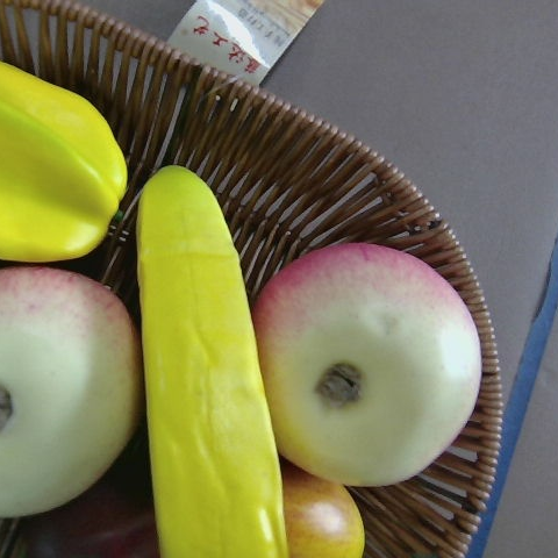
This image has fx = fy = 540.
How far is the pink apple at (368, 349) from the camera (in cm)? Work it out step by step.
Actual size ≈ 7.5 cm
Edge pixels: (348, 244), (395, 481)
Apparent size = √((395 − 348)² + (481 − 244)²) = 242 px
Distance from the camera = focal length × actual size / apparent size = 540 × 7.5 / 242 = 16.7 cm
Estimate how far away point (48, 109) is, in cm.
17.6
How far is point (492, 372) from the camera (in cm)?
20.3
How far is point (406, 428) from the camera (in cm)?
15.6
